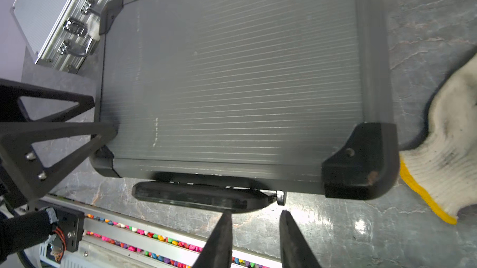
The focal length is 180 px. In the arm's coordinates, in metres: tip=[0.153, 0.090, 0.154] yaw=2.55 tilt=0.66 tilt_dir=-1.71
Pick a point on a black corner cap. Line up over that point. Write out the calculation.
Black corner cap: at (361, 170)
Going straight down, the gripper lands at: (268, 206)
Offset right in the picture ≈ 0.058 m
Offset up in the picture ≈ 0.025 m
Picture right, in the arm's axes = (cos(yaw), sin(yaw)) = (cos(2.55), sin(2.55)) = (-0.830, 0.558)
Picture up, in the arm's axes = (-sin(yaw), cos(yaw)) = (-0.558, -0.830)
Move = offset right × picture right + offset up × picture up = 0.058 × (-0.830, 0.558) + 0.025 × (-0.558, -0.830) = (-0.062, 0.012) m
Target = tip + move = (0.153, 0.090) + (-0.062, 0.012) = (0.091, 0.102) m
Length of the move = √((-0.062)² + 0.012²) = 0.063 m
Already lined up (within 0.02 m)? 0.063 ≥ 0.02, so no
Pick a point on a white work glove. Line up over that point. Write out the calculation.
White work glove: at (454, 170)
Going straight down, the gripper lands at: (268, 206)
Offset right in the picture ≈ 0.157 m
Offset up in the picture ≈ 0.017 m
Picture right, in the arm's axes = (cos(yaw), sin(yaw)) = (cos(2.55), sin(2.55)) = (-0.830, 0.558)
Picture up, in the arm's axes = (-sin(yaw), cos(yaw)) = (-0.558, -0.830)
Move = offset right × picture right + offset up × picture up = 0.157 × (-0.830, 0.558) + 0.017 × (-0.558, -0.830) = (-0.140, 0.073) m
Target = tip + move = (0.153, 0.090) + (-0.140, 0.073) = (0.013, 0.163) m
Length of the move = √((-0.140)² + 0.073²) = 0.158 m
Already lined up (within 0.02 m)? 0.158 ≥ 0.02, so no
